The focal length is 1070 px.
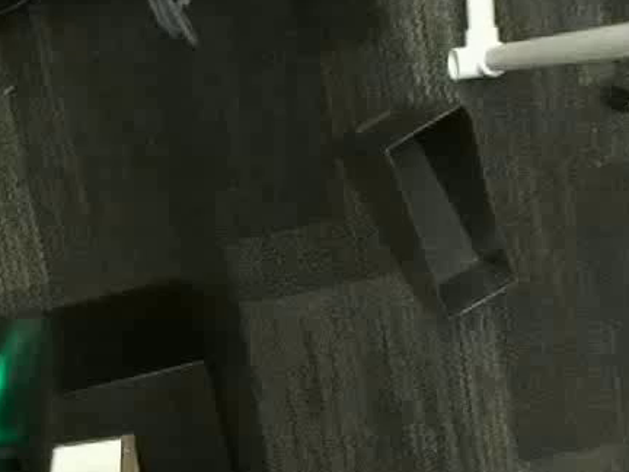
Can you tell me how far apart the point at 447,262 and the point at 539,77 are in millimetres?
253

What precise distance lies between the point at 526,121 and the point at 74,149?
566 mm

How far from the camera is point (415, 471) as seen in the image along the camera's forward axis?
1.429 meters

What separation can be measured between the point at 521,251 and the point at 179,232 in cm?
44.0

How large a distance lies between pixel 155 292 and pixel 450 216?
15.16 inches

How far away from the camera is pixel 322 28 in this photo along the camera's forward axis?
1352 mm

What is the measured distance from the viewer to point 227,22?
1.333 meters

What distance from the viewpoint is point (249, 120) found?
1349mm

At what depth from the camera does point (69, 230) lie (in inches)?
52.05

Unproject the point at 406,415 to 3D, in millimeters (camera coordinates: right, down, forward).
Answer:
(119, 237, 1421)

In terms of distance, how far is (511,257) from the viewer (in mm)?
1426

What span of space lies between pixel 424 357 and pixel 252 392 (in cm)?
22.8

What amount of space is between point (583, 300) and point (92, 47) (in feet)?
2.319

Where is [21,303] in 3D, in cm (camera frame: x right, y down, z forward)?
(-37.1, 8.4, 131.9)

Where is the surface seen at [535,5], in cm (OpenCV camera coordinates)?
(26.3, -27.9, 139.5)

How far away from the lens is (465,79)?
1.392 m

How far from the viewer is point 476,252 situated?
1399 millimetres

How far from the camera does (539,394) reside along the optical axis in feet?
4.759
